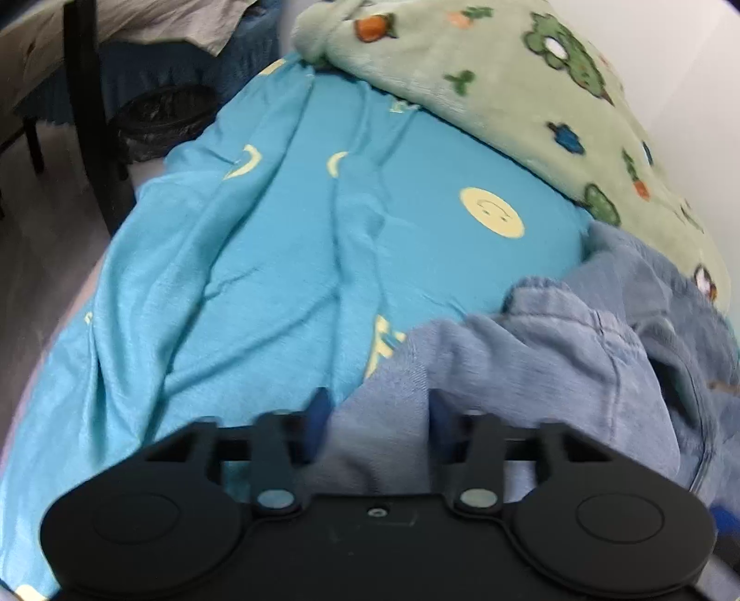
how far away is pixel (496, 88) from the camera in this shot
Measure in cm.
35.2
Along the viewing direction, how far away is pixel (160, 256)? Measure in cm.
16.8
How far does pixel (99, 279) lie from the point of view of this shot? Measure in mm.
143
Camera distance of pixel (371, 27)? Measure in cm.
32.9
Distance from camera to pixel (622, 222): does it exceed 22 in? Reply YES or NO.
NO.
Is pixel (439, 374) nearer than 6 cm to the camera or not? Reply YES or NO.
NO.
